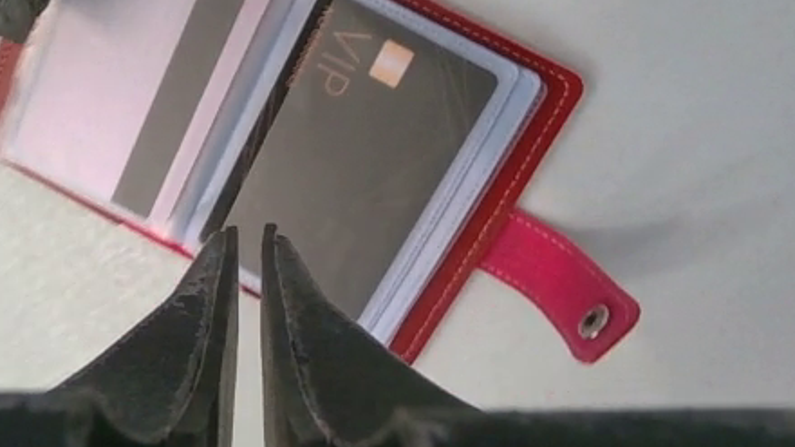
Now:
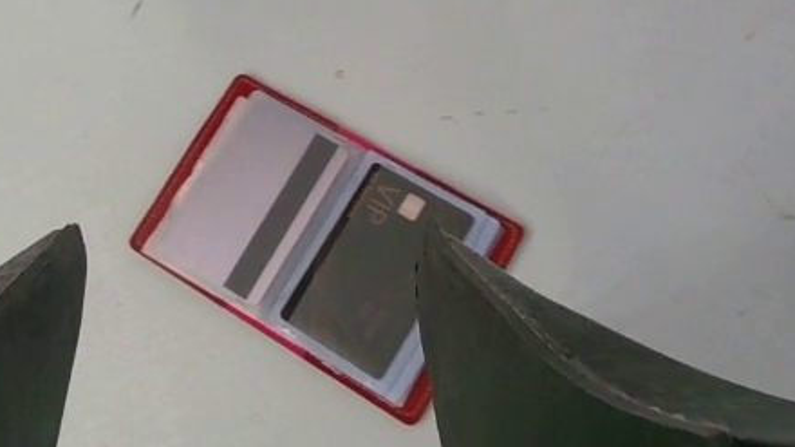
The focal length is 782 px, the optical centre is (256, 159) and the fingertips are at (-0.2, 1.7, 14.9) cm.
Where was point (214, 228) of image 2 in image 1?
[83, 116]
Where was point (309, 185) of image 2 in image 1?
[220, 36]
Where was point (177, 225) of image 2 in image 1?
[29, 113]
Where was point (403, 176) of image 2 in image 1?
[376, 10]
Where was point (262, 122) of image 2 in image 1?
out of view
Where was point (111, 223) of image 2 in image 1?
out of view
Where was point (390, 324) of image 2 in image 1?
[365, 249]
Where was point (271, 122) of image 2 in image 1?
out of view
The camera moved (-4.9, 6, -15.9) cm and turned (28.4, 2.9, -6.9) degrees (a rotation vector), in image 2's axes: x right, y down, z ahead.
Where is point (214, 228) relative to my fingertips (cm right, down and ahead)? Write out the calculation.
In image 1: (83, 116)
Lens distortion: small
Without the rotation = (83, 116) rotated by (-28.4, -2.9, 6.9) degrees = (3, 502)
Shift in y = 502 - 228 = 274 px
Pixels from centre = 502 - 159 = 343 px
Depth = (focal length * move down - pixels from centre * move ahead) / shift = (782 * 6 - 343 * (-15.9)) / 274 = (4692 - (-5453.7)) / 274 = 10145.7 / 274 = 37.0 cm
Right of the camera = (x - centre x) * depth / focal length = (214 - 256) * 37.0 / 782 = -2.0 cm
Down from the camera = (y - centre y) * depth / focal length = (228 - 159) * 37.0 / 782 = 3.3 cm
Offset = (right, down, depth) - fingertips = (-2.0, 3.3, 37.0) - (-0.2, 1.7, 14.9) = (-1.8, 1.6, 22.1) cm
Between the fingers? no
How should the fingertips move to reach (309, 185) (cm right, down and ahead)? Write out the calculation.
In image 1: (220, 36)
Lens distortion: small
Without the rotation = (220, 36) rotated by (-28.4, -2.9, 6.9) degrees = (168, 428)
Shift in y = 428 - 185 = 243 px
Pixels from centre = 428 - 159 = 269 px
Depth = (focal length * move down - pixels from centre * move ahead) / shift = (782 * 6 - 269 * (-15.9)) / 243 = (4692 - (-4277.1)) / 243 = 8969.1 / 243 = 36.9 cm
Right of the camera = (x - centre x) * depth / focal length = (309 - 256) * 36.9 / 782 = 2.5 cm
Down from the camera = (y - centre y) * depth / focal length = (185 - 159) * 36.9 / 782 = 1.2 cm
Offset = (right, down, depth) - fingertips = (2.5, 1.2, 36.9) - (-0.2, 1.7, 14.9) = (2.7, -0.5, 22.0) cm
Between the fingers? no
